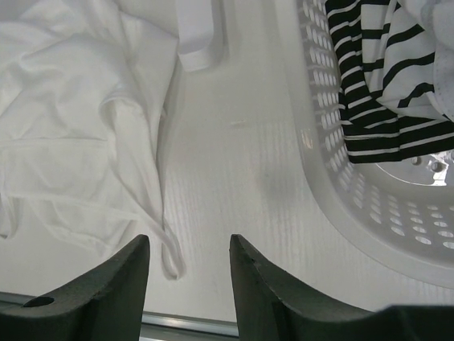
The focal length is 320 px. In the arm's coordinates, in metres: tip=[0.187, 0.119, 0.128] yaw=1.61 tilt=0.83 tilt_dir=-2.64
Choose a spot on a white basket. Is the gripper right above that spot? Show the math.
White basket: pixel (399, 221)
Spot straight below the gripper: (254, 201)
Error right in the image ≈ 0.094 m
Error up in the image ≈ 0.004 m
Image right, in the arm's axes = (cos(yaw), sin(yaw)) = (cos(1.61), sin(1.61)) = (-0.039, 0.999)
Image up, in the arm's axes = (-sin(yaw), cos(yaw)) = (-0.999, -0.039)
Move = error right × image right + error up × image up = 0.094 × (-0.039, 0.999) + 0.004 × (-0.999, -0.039) = (-0.008, 0.094) m
New position = tip + move = (0.187, 0.119) + (-0.008, 0.094) = (0.179, 0.213) m
Length of the move = √((-0.008)² + 0.094²) = 0.094 m
Lined up (within 0.02 m)? 0.094 ≥ 0.02, so no
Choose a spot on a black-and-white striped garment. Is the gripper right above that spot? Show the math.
Black-and-white striped garment: pixel (379, 134)
Spot straight below the gripper: (254, 201)
Error right in the image ≈ 0.083 m
Error up in the image ≈ 0.052 m
Image right, in the arm's axes = (cos(yaw), sin(yaw)) = (cos(1.61), sin(1.61)) = (-0.039, 0.999)
Image up, in the arm's axes = (-sin(yaw), cos(yaw)) = (-0.999, -0.039)
Move = error right × image right + error up × image up = 0.083 × (-0.039, 0.999) + 0.052 × (-0.999, -0.039) = (-0.055, 0.081) m
New position = tip + move = (0.187, 0.119) + (-0.055, 0.081) = (0.132, 0.200) m
Length of the move = √((-0.055)² + 0.081²) = 0.098 m
Lined up (within 0.02 m)? 0.098 ≥ 0.02, so no
